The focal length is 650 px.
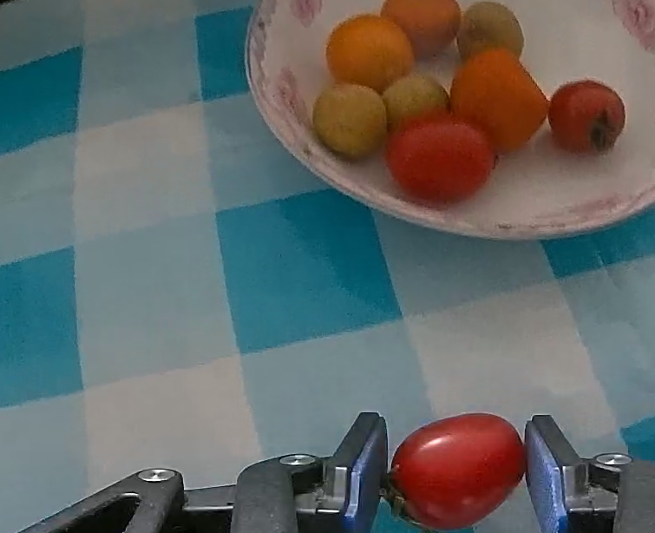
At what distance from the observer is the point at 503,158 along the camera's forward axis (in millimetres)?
232

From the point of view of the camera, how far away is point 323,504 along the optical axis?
0.10m

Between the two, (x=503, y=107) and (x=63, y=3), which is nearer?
(x=503, y=107)

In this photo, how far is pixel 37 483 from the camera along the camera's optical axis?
0.19 meters

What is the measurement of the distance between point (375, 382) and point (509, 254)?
67mm

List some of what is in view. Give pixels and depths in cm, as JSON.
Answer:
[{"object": "small oval red tomato", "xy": [455, 470], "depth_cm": 13.4}, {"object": "white flowered plate", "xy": [601, 207], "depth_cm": 19.9}, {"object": "blue-and-white checked cloth", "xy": [306, 268], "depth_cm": 22.6}]

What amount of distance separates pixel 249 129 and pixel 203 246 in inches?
2.16

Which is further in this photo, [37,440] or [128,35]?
[128,35]

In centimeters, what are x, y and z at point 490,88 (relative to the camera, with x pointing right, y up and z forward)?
(5.5, 6.2, 21.4)

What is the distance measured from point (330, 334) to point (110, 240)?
0.09 metres

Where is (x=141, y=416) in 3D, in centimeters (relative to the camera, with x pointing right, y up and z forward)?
(-6.2, -4.7, 20.2)

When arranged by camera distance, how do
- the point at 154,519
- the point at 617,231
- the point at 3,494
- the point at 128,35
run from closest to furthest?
the point at 154,519 → the point at 3,494 → the point at 617,231 → the point at 128,35

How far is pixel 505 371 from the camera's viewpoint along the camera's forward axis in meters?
0.20

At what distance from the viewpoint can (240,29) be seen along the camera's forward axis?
0.938 feet

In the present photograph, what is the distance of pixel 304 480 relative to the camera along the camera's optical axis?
110mm

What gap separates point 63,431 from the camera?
0.655 feet

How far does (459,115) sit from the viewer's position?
217 mm

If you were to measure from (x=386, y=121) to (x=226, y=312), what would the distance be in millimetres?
85
